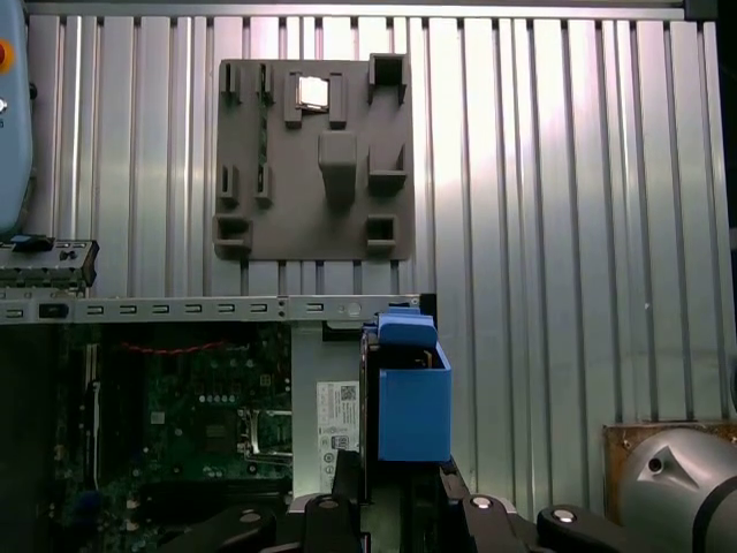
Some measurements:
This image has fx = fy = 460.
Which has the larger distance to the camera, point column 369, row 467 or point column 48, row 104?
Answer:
Point column 48, row 104
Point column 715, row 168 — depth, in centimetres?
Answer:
50.7 centimetres
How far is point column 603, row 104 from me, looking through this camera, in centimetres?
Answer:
50.8 centimetres
